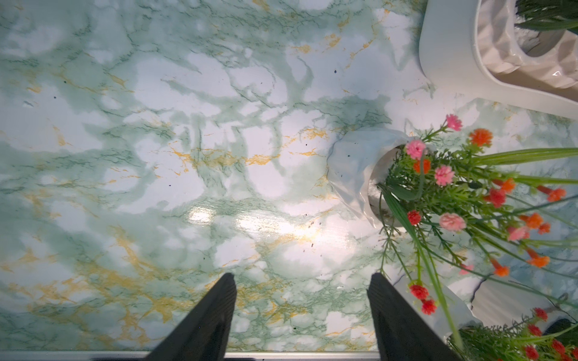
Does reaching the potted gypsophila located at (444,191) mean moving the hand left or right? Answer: Relative to my fingers, the potted gypsophila located at (444,191) is on my right.
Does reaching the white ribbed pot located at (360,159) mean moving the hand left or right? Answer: Relative to my fingers, the white ribbed pot located at (360,159) is on my right.
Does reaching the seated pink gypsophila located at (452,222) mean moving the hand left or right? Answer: Relative to my fingers, the seated pink gypsophila located at (452,222) is on my right.
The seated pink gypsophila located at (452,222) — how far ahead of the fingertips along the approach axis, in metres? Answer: Along the tool axis, the seated pink gypsophila located at (452,222) sits beyond the tool tip by 0.022 m.
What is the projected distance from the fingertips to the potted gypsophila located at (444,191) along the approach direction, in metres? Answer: The forward distance from the fingertips along the tool axis to the potted gypsophila located at (444,191) is 0.036 m.
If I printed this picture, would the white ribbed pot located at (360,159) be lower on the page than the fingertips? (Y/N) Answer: N.
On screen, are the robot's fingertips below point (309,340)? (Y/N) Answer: N.
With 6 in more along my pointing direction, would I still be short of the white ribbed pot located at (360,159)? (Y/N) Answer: N
